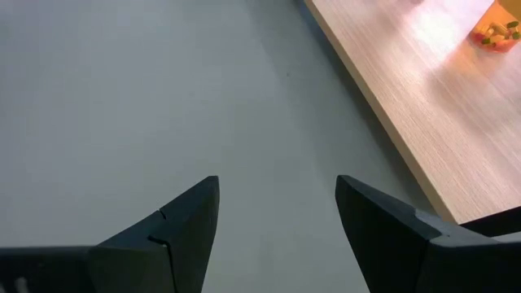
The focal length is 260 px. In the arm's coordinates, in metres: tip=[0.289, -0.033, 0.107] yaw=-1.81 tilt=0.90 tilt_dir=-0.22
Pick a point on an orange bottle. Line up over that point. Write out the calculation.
Orange bottle: pixel (496, 31)
Going straight down, the gripper lands at: (275, 245)
Offset right in the picture ~ 0.208 m
Offset up in the picture ~ 0.176 m
Picture right, in the arm's axes = (cos(yaw), sin(yaw)) = (cos(-1.81), sin(-1.81)) = (-0.237, -0.972)
Picture up, in the arm's axes = (-sin(yaw), cos(yaw)) = (0.972, -0.237)
Move = offset right * picture right + offset up * picture up = 0.208 * (-0.237, -0.972) + 0.176 * (0.972, -0.237) = (0.122, -0.244) m
Target = tip + move = (0.289, -0.033) + (0.122, -0.244) = (0.411, -0.277) m
Length of the move = sqrt(0.122**2 + (-0.244)**2) = 0.273 m
Lined up already (within 0.02 m)? 0.273 >= 0.02, so no
